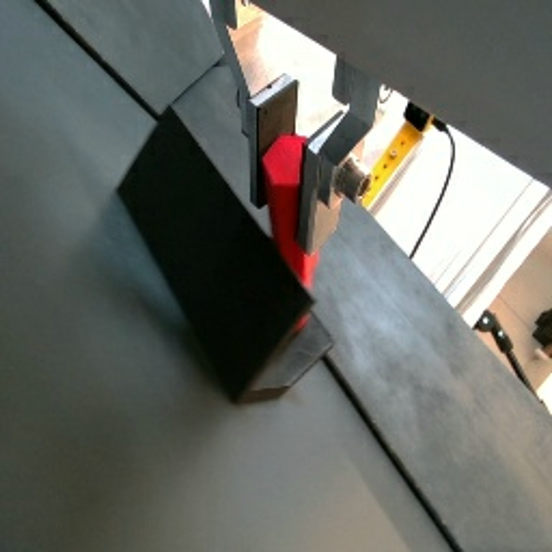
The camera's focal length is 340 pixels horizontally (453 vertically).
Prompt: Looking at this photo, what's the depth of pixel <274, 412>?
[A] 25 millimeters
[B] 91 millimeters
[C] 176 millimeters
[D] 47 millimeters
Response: [C]

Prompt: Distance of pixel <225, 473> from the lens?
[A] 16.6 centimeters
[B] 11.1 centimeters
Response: [B]

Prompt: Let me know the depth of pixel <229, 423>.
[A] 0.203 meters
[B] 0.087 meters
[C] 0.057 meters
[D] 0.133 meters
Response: [D]

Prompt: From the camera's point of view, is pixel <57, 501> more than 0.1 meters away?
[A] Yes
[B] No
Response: [B]

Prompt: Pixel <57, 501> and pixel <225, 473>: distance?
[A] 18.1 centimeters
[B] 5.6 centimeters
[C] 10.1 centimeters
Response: [B]

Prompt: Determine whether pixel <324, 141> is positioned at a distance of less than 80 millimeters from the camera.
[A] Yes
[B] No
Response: [B]

